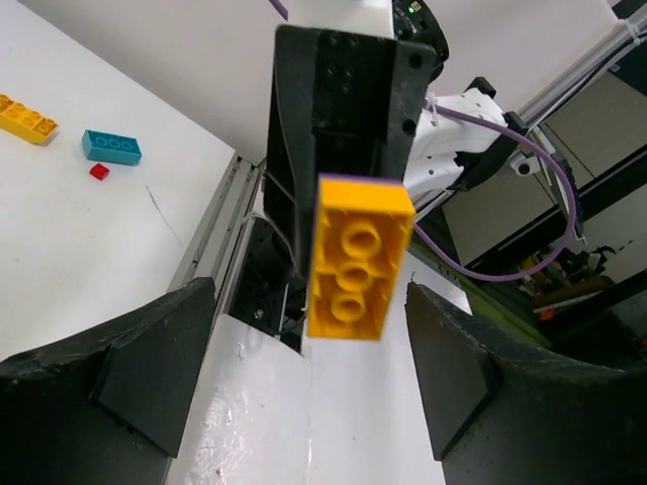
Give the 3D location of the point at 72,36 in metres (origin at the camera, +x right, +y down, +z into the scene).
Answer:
(-0.423, -0.352, 0.661)

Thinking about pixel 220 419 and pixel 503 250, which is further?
pixel 503 250

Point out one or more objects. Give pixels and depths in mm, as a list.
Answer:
- teal brick (112, 147): 506 mm
- yellow brick (25, 115): 452 mm

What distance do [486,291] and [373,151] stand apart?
3.84 meters

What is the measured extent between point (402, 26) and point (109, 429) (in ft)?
0.93

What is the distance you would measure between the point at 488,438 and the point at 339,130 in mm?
182

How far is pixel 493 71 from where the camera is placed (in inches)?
25.83

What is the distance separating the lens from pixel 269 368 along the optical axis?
48.2cm

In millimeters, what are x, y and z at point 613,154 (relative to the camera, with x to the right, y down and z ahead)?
(2145, -682, 2907)

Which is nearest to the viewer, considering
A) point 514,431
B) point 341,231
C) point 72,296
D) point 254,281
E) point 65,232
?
point 514,431

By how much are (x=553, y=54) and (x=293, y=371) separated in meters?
0.64

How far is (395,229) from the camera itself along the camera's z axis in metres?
0.14

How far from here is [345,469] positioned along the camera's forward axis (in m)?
0.47

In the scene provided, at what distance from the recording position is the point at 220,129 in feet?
2.48

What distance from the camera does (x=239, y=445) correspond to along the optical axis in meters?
0.40

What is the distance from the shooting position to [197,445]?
1.224 feet

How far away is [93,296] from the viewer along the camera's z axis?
0.40 metres

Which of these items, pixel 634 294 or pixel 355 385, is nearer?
pixel 355 385
